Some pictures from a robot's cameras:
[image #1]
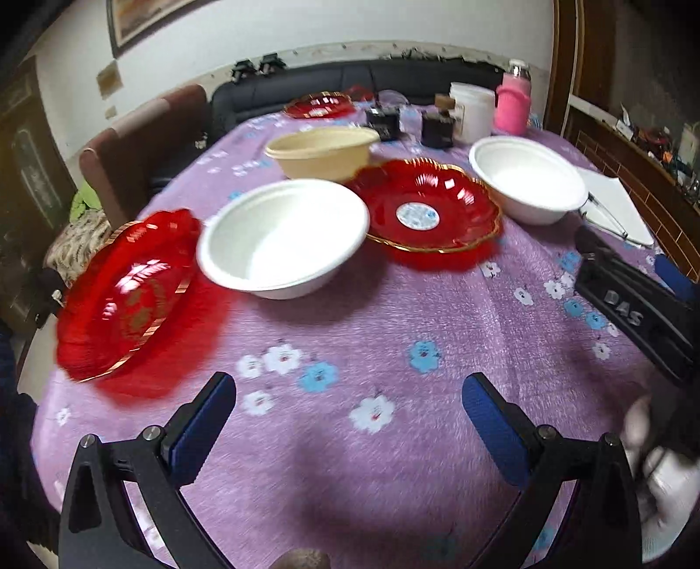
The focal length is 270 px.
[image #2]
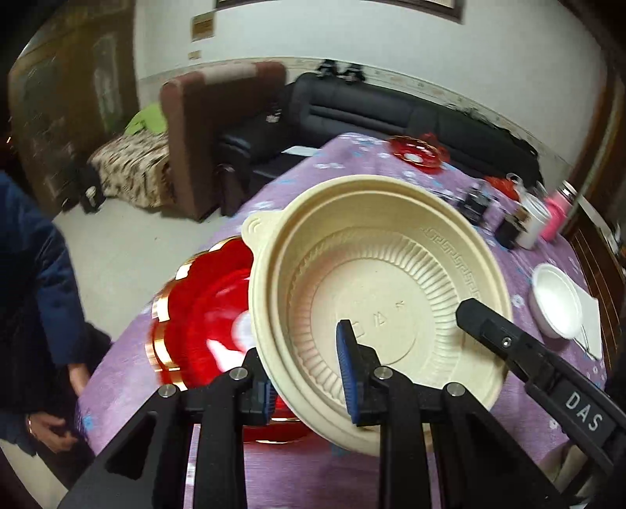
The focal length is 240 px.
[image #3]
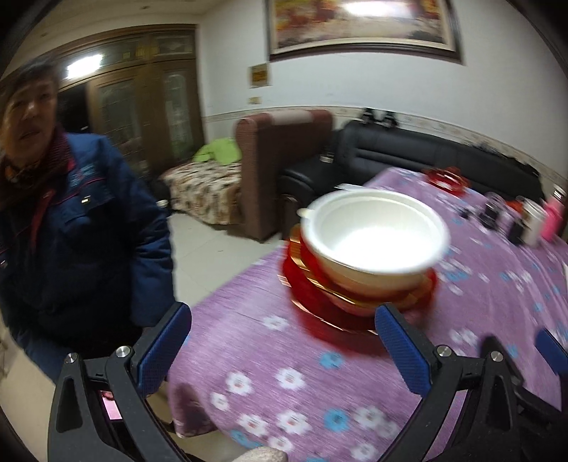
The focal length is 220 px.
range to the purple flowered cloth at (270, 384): 17.0 cm
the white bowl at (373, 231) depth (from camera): 26.0 cm
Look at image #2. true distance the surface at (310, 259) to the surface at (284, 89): 173.2 cm
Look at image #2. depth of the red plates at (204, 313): 18.5 cm
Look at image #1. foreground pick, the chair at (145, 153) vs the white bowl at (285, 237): the white bowl
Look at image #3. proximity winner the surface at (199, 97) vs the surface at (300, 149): the surface at (300, 149)
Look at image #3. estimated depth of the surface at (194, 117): 269.6 cm
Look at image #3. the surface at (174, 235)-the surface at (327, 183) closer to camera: the surface at (327, 183)
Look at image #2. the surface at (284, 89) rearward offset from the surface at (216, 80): 44.6 cm
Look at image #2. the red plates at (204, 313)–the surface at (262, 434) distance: 10.8 cm
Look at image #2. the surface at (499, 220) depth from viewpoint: 40.0 cm
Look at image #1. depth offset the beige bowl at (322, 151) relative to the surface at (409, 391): 9.7 cm
